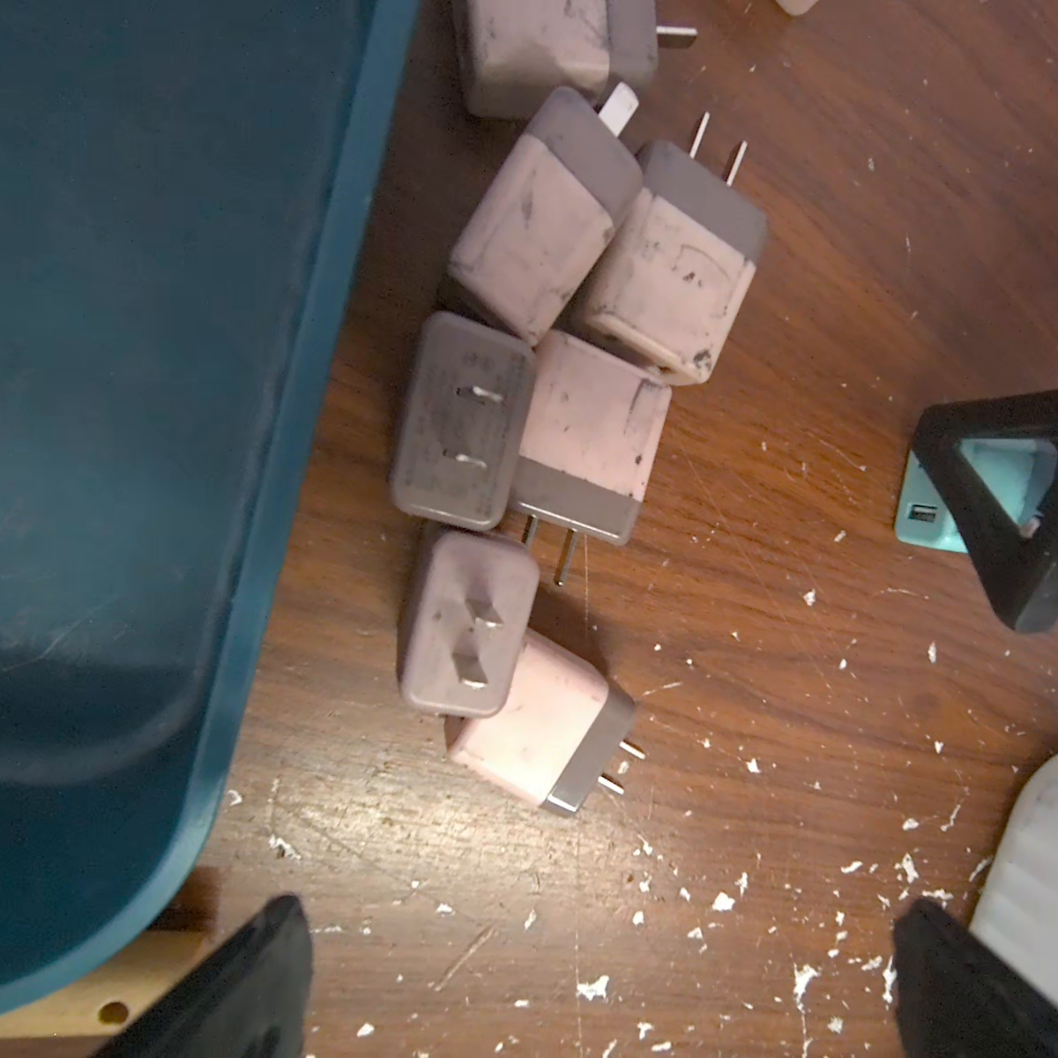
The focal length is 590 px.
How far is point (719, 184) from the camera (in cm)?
15.5
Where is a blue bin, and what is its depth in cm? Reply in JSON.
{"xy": [61, 196], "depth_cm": 13.4}
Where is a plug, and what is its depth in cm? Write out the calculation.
Position in the image: (549, 214)
Edges: (502, 166), (612, 237)
Span in the image = sqrt((612 - 502)^2 + (237 - 166)^2) = 131 px
Physical span: about 2.8 cm
Distance from the camera = focal length * physical span / span in the image = 590 * 2.8 / 131 = 12.6 cm
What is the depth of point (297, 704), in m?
0.173
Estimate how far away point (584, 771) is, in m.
0.179
